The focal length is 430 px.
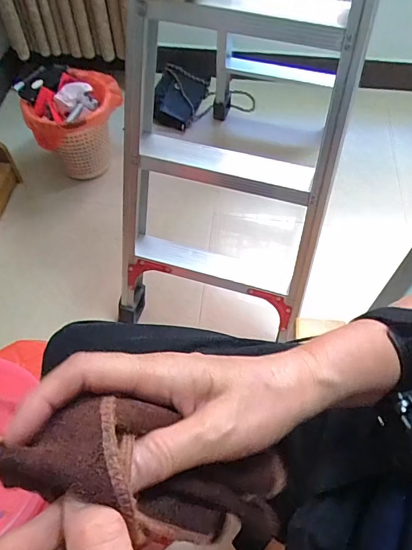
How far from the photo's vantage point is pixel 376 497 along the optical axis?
29.7cm

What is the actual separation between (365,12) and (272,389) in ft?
2.618

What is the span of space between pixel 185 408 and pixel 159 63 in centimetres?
134.8

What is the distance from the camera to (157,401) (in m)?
0.216

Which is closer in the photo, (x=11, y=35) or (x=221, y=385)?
(x=221, y=385)

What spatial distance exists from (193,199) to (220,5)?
65.0cm

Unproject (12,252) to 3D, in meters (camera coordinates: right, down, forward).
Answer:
(-0.518, -0.061, 1.146)

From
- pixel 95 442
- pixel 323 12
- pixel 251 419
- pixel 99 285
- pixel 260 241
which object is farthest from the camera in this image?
pixel 260 241

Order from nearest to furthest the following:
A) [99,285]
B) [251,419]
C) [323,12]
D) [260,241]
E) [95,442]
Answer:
1. [95,442]
2. [251,419]
3. [323,12]
4. [99,285]
5. [260,241]

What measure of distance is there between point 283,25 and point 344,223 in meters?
0.942

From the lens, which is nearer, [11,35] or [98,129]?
[98,129]

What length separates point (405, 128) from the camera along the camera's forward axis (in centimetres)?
126.8

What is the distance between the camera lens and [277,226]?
49.16 inches

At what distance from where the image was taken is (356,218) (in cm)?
140.0

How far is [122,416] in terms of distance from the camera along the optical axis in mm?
195

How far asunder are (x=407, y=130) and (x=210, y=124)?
1.933ft

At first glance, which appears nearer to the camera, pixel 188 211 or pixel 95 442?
pixel 95 442

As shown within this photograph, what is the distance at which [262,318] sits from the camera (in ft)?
3.837

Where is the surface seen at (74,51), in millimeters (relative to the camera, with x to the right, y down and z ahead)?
(-389, -661, 1267)

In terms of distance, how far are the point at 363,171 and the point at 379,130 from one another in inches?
4.81

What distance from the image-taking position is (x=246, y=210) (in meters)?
1.195

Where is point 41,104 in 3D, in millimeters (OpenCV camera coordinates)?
(-409, -425, 1067)

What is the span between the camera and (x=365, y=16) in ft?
2.566
